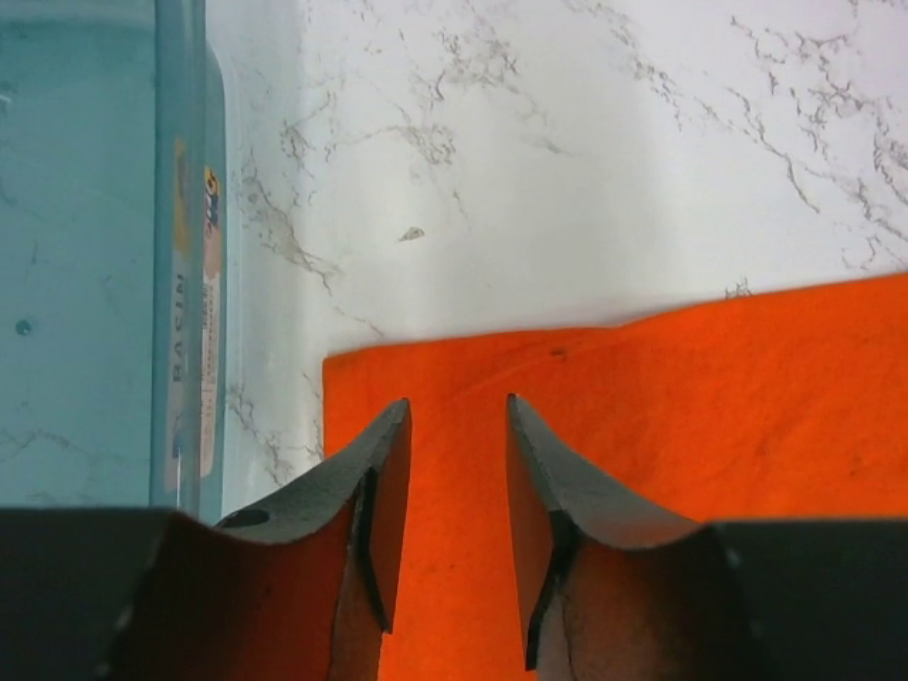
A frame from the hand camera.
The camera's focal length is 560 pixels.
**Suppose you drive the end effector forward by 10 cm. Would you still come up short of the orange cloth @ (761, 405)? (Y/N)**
N

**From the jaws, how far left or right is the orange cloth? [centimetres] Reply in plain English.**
My estimate is 13.6 cm right.

